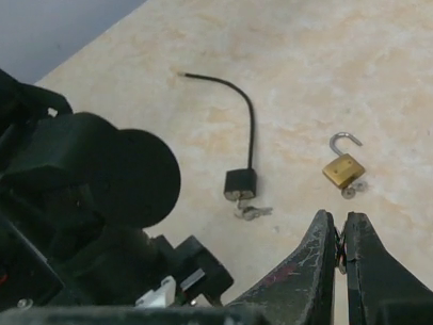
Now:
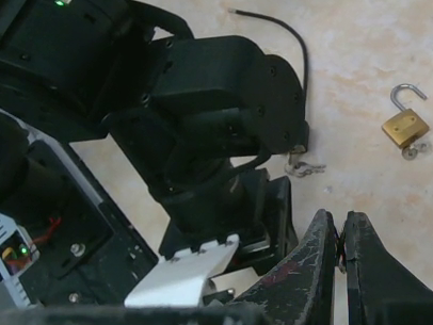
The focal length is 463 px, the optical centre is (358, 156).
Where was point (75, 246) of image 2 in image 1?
[22, 301]
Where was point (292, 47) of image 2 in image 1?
[239, 104]
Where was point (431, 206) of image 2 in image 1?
hidden
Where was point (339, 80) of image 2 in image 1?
[283, 132]
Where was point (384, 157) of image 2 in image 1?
[325, 197]
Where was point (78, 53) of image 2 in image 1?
moved
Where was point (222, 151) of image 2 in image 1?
moved
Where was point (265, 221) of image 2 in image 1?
moved
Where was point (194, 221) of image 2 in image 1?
moved
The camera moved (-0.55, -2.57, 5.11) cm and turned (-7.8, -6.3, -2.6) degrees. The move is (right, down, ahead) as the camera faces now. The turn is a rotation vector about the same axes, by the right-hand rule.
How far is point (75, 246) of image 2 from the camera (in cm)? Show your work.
Same point in image 1: (22, 301)
Lens distortion: too large to triangulate
Estimated depth ≈ 47.9 cm
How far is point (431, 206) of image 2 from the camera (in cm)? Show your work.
Same point in image 1: hidden, so can't triangulate
Estimated depth ≈ 42.7 cm
